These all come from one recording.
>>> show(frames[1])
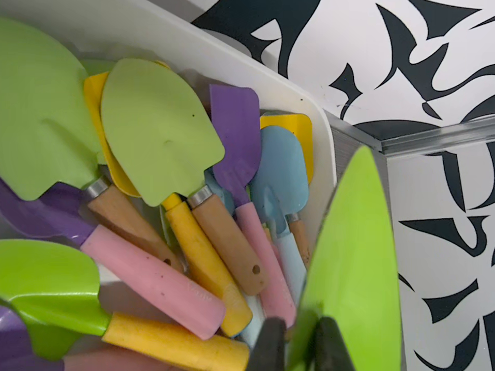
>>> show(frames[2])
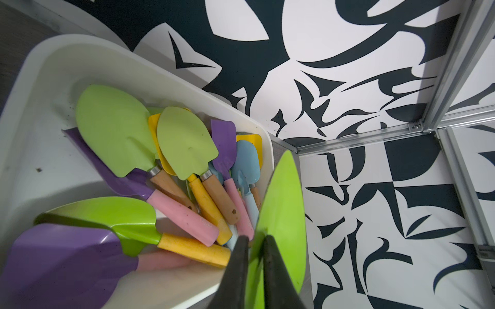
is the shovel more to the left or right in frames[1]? Left
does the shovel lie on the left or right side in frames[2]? Left
